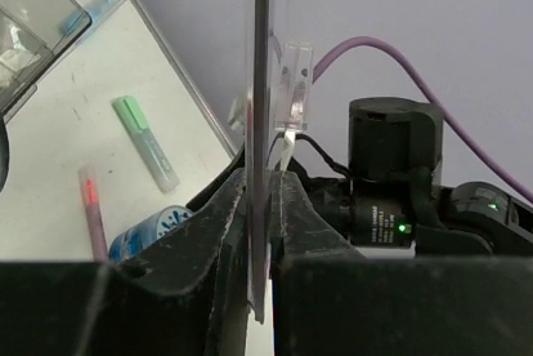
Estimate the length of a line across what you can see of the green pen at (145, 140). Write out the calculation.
Real span ≈ 11.7 cm
Endpoints: (121, 97), (172, 188)
Apparent span = √((172 - 121)² + (188 - 97)²) = 104 px
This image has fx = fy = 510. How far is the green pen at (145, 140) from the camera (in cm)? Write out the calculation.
Depth = focal length × real span / apparent span = 510 × 11.7 / 104 = 57.4 cm
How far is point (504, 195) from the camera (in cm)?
39.0
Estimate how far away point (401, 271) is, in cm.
3.4
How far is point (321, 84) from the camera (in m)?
0.689
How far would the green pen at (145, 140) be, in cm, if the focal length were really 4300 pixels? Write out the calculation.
Depth = focal length × real span / apparent span = 4300 × 11.7 / 104 = 483.8 cm
